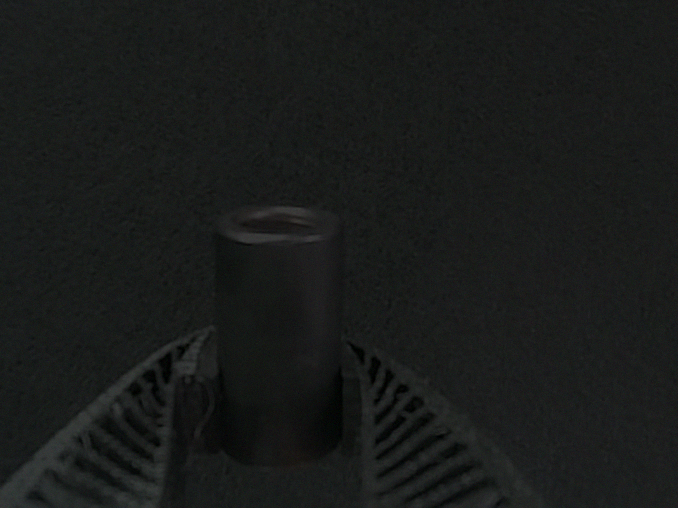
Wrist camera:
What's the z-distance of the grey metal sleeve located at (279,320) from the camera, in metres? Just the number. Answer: 0.117
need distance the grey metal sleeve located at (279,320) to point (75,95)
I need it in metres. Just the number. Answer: 0.117
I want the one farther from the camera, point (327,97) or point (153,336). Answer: point (327,97)
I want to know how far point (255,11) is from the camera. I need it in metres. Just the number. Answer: 0.231
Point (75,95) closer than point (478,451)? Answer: No.
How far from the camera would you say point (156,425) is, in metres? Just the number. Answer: 0.105
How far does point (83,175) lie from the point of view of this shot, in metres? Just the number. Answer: 0.194
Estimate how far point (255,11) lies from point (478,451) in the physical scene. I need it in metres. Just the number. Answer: 0.168
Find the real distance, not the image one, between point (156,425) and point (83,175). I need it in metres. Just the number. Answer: 0.107
